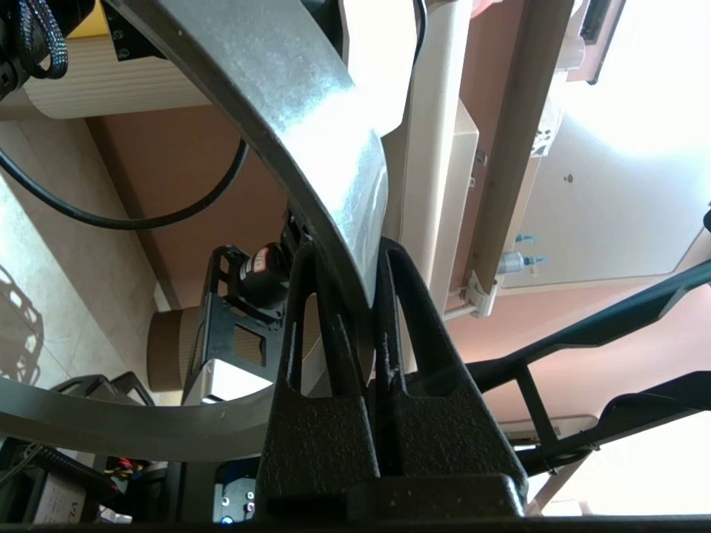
Query: Compute the depth of the surface at x=4, y=121 in camera coordinates.
Result: 754 mm
Query: What's the 3D distance the surface at x=4, y=121 to the surface at x=23, y=107?
Result: 101 mm
Query: The surface at x=74, y=254 vs the surface at x=18, y=152: how much deeper into the scene is the first?
Result: 155 mm
Query: Distance of the surface at x=91, y=247 from the lens?
Result: 1006 mm
Query: What's the distance from my viewpoint to the surface at x=23, y=107?
Result: 692 mm
Query: Checking: how far is the surface at x=107, y=272 from the surface at x=91, y=247?
Result: 83 mm
Query: The surface at x=107, y=272: more than 3000 mm from the lens or not? Return a boolean.
Result: false
